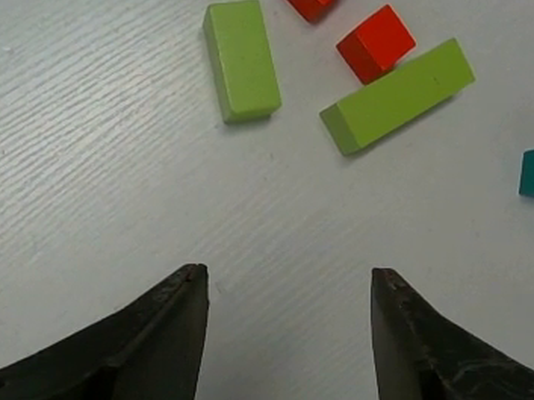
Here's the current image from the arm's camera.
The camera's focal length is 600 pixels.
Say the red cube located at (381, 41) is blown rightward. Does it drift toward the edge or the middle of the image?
the edge

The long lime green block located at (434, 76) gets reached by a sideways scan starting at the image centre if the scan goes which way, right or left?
right

